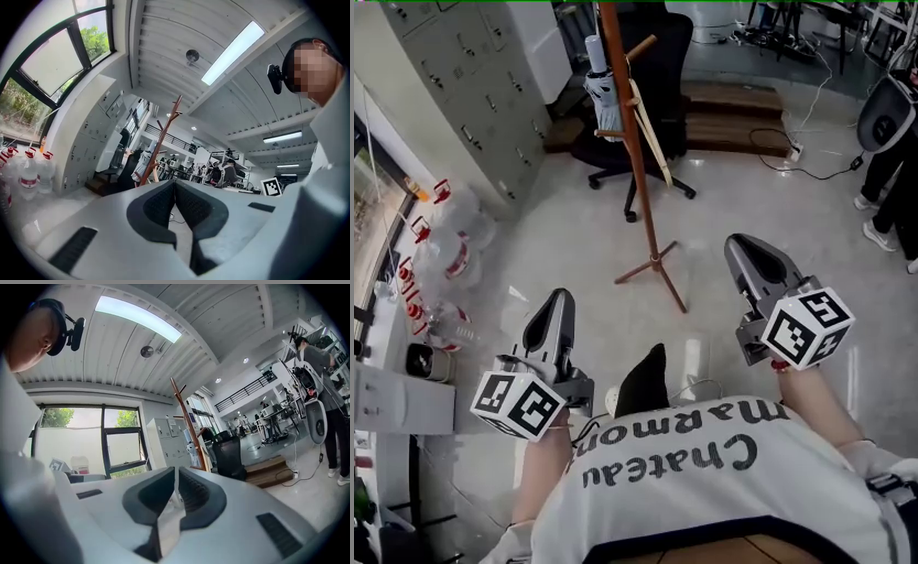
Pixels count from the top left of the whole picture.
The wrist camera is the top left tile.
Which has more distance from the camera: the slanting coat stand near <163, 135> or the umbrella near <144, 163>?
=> the slanting coat stand
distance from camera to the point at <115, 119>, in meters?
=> roughly 1.447 m
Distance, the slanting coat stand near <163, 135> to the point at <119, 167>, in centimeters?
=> roughly 309.7 cm
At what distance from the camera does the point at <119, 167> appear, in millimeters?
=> roughly 2733 mm
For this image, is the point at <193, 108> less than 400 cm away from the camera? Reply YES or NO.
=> YES
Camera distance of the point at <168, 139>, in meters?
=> roughly 5.502 m
